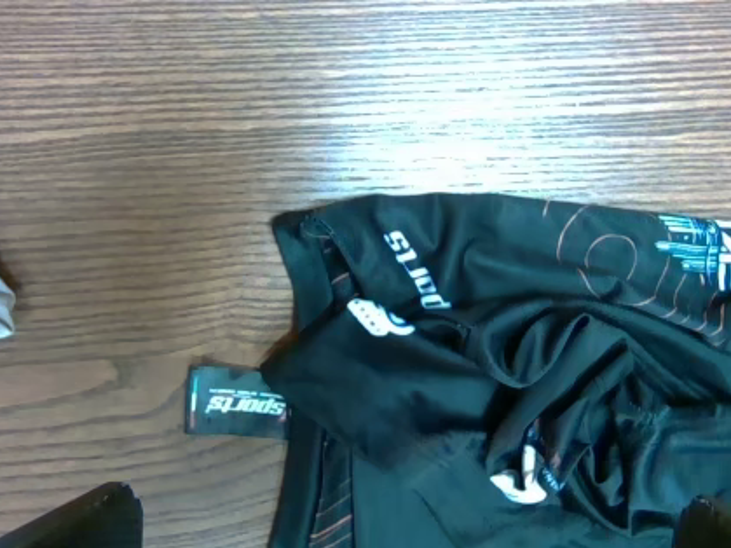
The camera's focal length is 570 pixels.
To get the small dark tag near (x=238, y=409) out of the picture by the longest sideways route, do I slide it left or right?
a. left b. right
=> b. right
To move the small dark tag near (x=238, y=409) toward the middle of the image, do I slide it right or left?
a. right b. left
=> a. right
